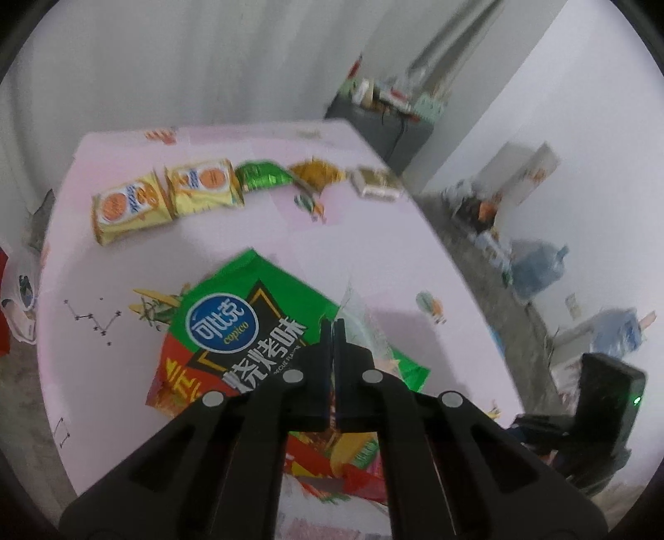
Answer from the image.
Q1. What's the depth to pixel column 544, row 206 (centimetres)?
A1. 121.0 centimetres

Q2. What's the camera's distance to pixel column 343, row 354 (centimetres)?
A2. 8.9 centimetres

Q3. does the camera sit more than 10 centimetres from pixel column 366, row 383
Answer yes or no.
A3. no

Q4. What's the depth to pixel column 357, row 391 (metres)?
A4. 0.073 metres

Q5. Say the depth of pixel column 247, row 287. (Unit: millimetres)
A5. 209 millimetres

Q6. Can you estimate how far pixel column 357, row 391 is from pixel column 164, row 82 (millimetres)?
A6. 929 millimetres

